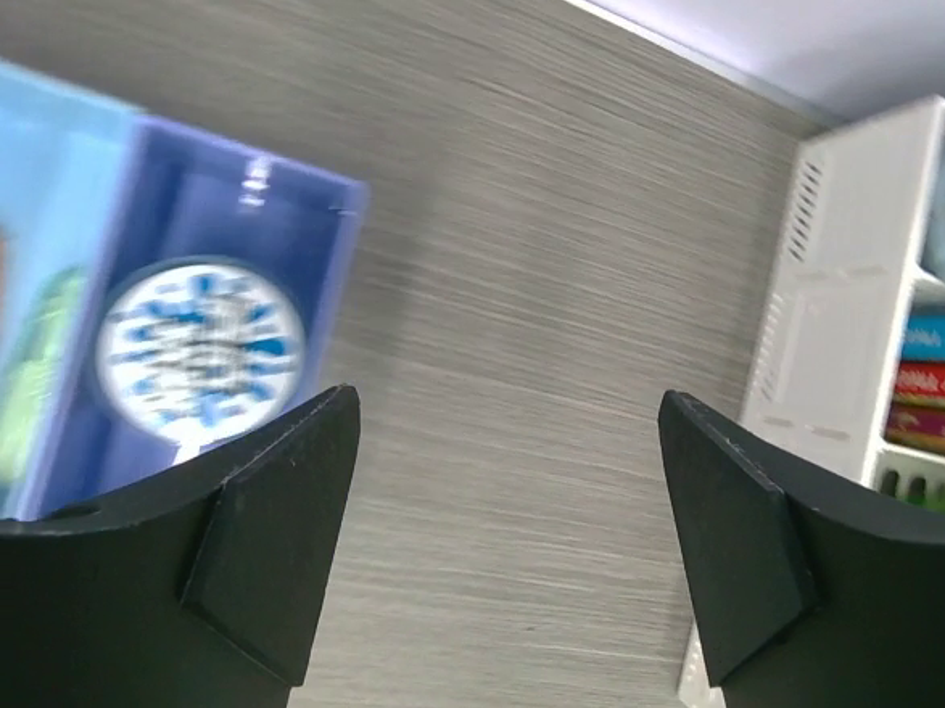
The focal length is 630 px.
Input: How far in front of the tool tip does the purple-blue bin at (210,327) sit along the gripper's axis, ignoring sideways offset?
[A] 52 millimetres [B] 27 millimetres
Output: A
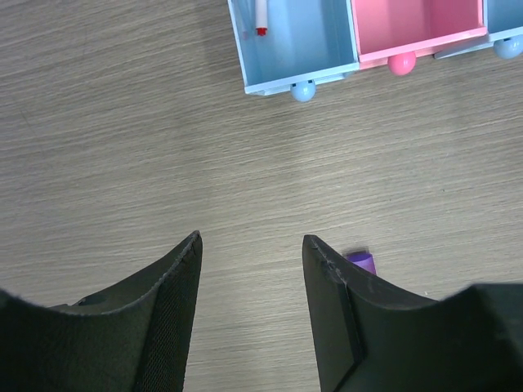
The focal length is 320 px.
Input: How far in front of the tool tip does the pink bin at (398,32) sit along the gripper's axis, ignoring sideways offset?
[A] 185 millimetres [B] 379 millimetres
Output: A
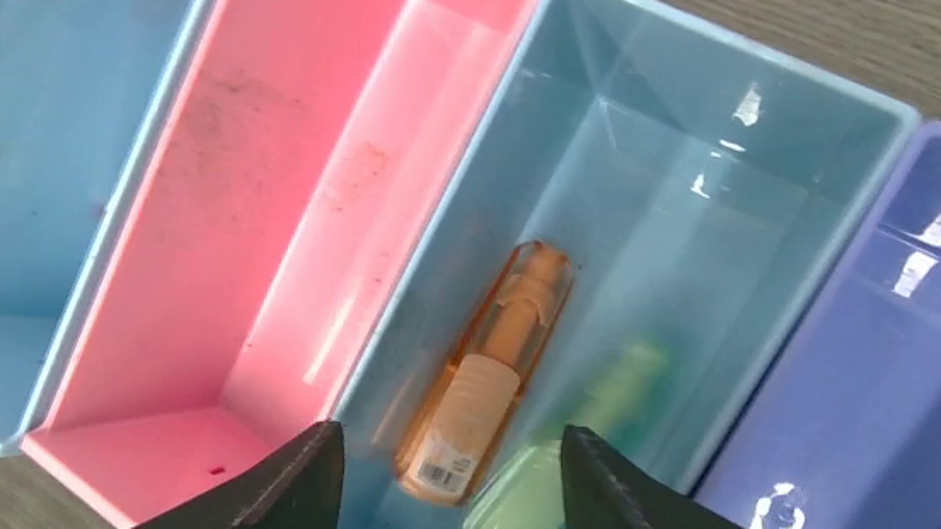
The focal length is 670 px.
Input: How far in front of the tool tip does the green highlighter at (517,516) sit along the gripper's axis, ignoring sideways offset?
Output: 9 millimetres
